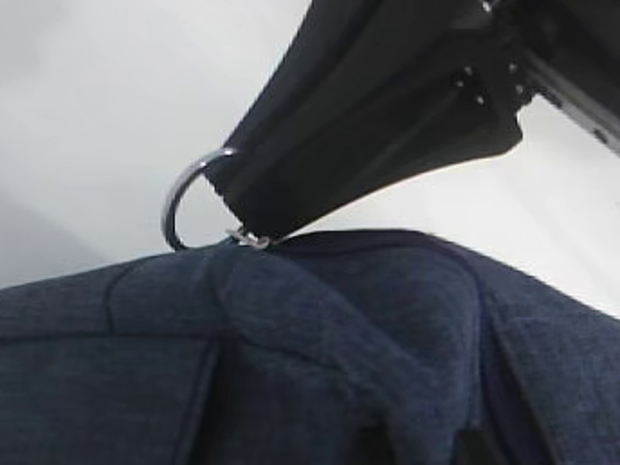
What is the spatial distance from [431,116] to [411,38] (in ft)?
0.098

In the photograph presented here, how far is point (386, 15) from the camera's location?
0.209 meters

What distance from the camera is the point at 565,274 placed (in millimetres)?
454

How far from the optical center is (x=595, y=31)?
0.188m

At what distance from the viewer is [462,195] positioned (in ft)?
1.471

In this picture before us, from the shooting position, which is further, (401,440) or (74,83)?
(74,83)

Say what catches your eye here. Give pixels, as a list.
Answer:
- ring [193, 197]

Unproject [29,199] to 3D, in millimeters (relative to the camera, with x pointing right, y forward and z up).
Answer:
(-113, 378, 13)

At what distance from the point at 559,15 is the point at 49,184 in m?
0.250

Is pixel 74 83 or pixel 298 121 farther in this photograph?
pixel 74 83

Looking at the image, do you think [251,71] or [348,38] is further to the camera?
[251,71]

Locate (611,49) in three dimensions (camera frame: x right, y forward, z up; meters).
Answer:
(0.065, 0.187, 0.040)

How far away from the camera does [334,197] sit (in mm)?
234

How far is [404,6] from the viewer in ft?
0.679

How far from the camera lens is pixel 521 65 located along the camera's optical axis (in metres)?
0.211

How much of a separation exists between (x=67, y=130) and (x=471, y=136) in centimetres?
21.8

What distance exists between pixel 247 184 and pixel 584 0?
92 millimetres

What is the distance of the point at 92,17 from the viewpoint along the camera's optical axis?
1.380ft
